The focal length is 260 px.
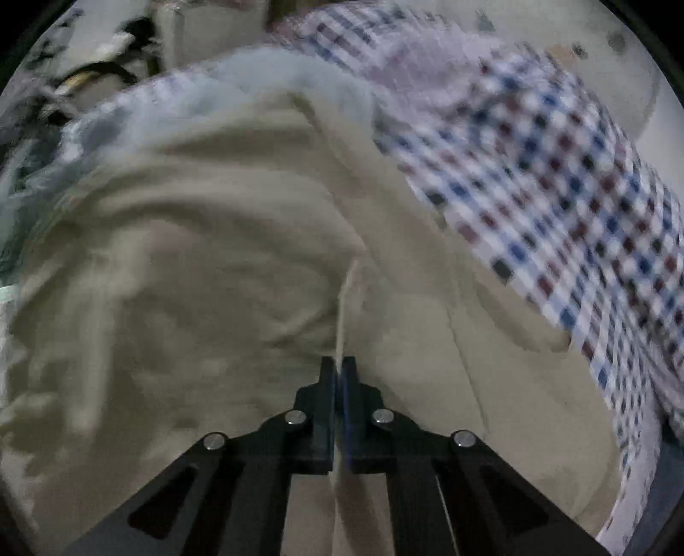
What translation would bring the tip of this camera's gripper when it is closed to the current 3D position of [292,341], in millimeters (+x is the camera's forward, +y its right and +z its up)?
(48, -32, 7)

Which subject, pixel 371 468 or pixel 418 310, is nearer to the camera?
pixel 371 468

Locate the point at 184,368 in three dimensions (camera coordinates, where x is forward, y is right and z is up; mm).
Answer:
(156, -106, -49)

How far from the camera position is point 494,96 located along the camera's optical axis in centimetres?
31.1

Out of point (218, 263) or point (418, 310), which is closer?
point (218, 263)

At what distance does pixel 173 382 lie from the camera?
0.15m

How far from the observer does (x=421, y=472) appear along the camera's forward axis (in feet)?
0.20

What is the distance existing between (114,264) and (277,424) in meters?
0.18

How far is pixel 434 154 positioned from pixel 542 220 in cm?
23.7

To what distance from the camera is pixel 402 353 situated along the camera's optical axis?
193 millimetres

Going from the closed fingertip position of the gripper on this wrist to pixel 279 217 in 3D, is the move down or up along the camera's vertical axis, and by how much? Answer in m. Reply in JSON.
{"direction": "up", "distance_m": 0.096}

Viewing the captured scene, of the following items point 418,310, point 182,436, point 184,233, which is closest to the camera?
point 182,436

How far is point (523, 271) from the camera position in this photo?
29.5cm

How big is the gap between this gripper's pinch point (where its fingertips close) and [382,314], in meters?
0.09

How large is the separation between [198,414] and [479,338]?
24.0 centimetres

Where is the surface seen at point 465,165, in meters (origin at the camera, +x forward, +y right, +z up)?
(0.405, 0.237, 0.244)

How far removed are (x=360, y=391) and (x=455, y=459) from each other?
0.05 metres

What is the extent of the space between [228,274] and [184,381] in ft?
0.27

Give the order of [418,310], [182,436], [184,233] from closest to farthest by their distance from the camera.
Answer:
1. [182,436]
2. [184,233]
3. [418,310]

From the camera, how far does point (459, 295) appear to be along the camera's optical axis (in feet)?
0.77

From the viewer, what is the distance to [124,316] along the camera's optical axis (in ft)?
0.46

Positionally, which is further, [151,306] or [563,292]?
[563,292]

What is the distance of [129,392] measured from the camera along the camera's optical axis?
13.5 centimetres

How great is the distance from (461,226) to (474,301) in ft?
0.44

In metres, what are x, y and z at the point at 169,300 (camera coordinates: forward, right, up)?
(0.156, -0.116, -0.002)

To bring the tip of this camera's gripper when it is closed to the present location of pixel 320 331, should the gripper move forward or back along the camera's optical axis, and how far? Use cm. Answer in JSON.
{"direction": "forward", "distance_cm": 5.3}

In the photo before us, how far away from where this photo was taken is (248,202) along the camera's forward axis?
185 mm
